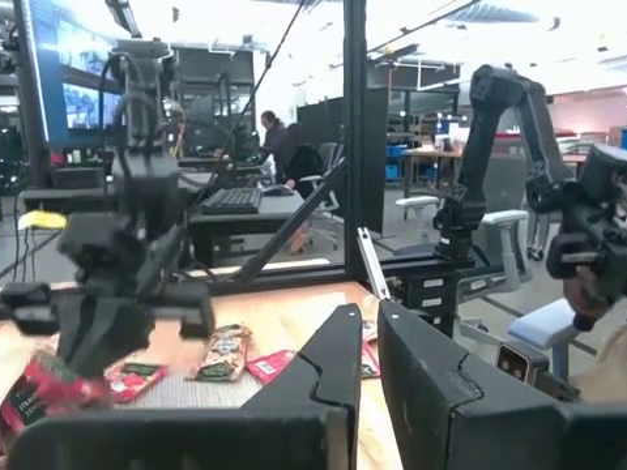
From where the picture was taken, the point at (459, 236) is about 896 millimetres away.
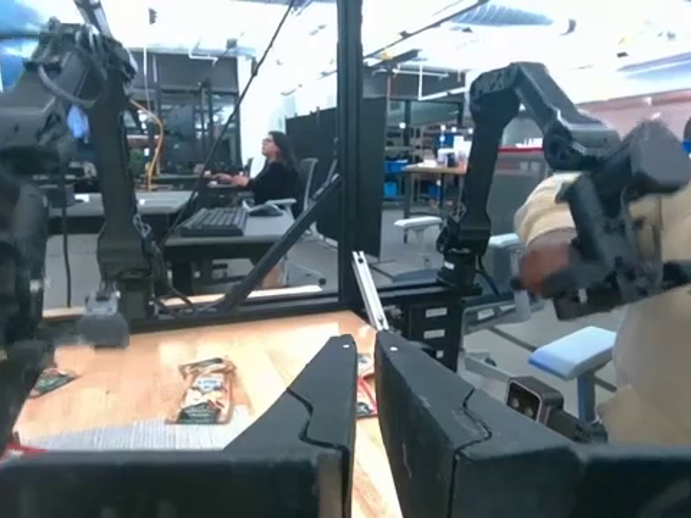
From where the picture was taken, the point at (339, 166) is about 804 millimetres away.
